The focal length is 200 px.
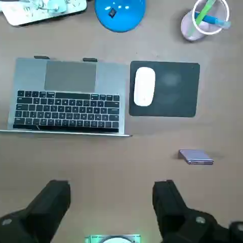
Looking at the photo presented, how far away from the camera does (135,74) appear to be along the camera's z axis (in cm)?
55.9

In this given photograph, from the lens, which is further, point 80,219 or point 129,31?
point 80,219

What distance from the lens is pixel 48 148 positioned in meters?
0.617

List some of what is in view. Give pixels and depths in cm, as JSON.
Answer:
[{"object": "laptop", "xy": [68, 98], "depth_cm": 52.9}, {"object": "phone", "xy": [196, 156], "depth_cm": 56.4}]

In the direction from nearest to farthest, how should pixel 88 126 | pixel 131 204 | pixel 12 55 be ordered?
pixel 88 126 < pixel 12 55 < pixel 131 204

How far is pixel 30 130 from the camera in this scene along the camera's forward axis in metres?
0.514

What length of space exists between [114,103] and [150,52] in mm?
186

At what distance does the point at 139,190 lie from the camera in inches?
25.66

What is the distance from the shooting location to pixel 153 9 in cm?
54.4

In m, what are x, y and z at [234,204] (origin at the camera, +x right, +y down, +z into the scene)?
(0.396, 0.290, 0.671)

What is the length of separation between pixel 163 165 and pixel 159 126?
132mm

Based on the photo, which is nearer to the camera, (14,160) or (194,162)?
(194,162)

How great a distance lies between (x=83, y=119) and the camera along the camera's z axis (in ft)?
1.718

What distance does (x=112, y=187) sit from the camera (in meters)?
0.648

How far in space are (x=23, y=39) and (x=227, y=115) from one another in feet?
2.120

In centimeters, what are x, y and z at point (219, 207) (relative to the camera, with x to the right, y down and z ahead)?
(34.3, 30.3, 67.2)

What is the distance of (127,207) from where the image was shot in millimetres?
664

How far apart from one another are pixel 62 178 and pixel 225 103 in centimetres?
57.2
